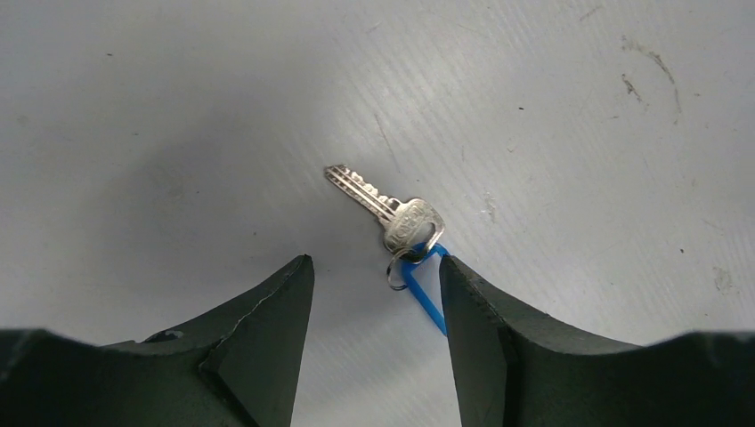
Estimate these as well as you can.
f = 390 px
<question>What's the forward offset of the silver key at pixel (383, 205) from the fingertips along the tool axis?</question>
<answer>Approximately 2.2 cm.</answer>
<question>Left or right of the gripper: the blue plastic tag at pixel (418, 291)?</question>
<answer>Right.</answer>
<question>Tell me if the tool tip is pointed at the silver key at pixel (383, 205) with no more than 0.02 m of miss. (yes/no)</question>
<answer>Yes.</answer>
